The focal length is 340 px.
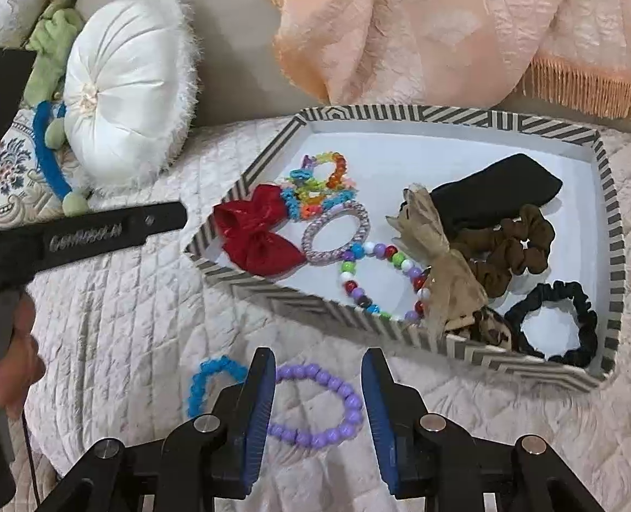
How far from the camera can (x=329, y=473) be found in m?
0.17

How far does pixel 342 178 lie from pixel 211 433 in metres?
0.27

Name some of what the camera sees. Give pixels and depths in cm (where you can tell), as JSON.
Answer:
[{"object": "quilted bed cover", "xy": [133, 300], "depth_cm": 33.4}, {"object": "red bow", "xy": [255, 232], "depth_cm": 28.6}, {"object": "striped tray", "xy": [610, 234]}, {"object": "tan bow", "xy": [446, 268], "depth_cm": 18.8}, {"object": "black headband", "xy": [497, 187], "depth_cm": 22.0}, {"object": "rainbow bracelet", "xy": [317, 187]}]

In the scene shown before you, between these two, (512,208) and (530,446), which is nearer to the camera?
(530,446)

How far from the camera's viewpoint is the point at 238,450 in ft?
0.23

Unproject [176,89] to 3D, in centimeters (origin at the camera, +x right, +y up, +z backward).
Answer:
(-20.4, 24.8, -42.8)

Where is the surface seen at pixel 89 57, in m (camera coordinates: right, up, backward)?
(-0.393, 0.356, -0.420)

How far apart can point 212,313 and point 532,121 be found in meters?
0.34

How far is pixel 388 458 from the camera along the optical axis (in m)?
0.07

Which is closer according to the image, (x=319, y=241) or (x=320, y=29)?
(x=319, y=241)

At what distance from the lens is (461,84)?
309 mm

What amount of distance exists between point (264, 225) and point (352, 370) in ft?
0.48

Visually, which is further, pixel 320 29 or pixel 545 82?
pixel 320 29

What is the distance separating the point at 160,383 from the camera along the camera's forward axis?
24.8cm

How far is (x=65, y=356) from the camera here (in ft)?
1.04

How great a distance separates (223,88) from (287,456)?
571mm

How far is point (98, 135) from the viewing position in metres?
0.47

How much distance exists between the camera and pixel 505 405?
0.16 meters
